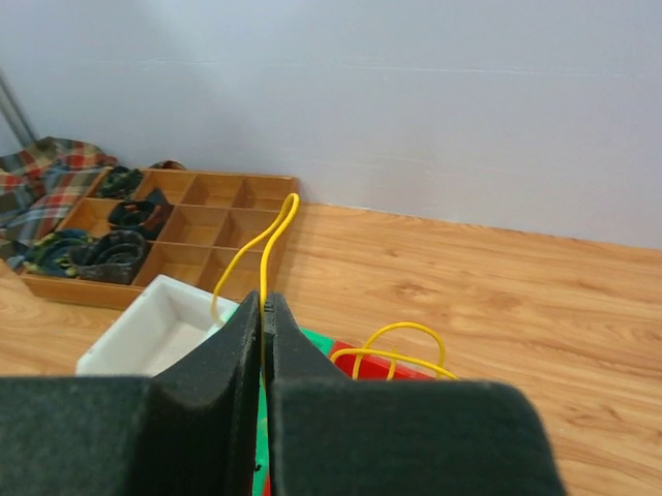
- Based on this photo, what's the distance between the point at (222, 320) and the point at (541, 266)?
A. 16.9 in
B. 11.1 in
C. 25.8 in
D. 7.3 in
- A. 16.9 in
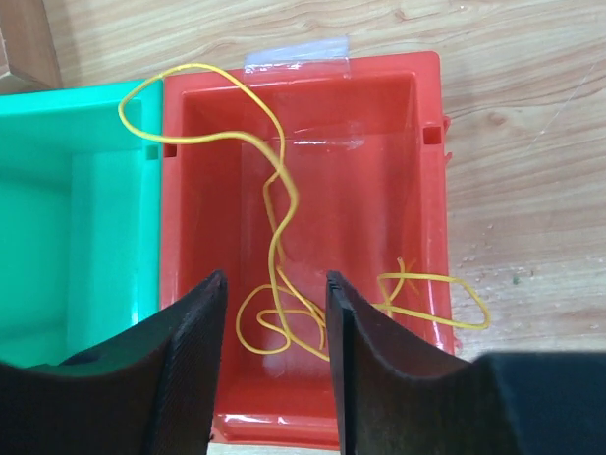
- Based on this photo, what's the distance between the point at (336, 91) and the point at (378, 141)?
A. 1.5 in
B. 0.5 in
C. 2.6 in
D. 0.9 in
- C. 2.6 in
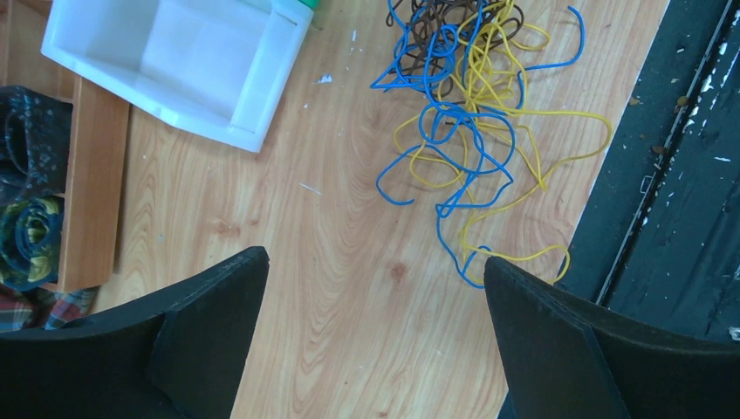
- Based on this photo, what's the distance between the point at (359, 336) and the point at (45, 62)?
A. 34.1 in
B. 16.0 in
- B. 16.0 in
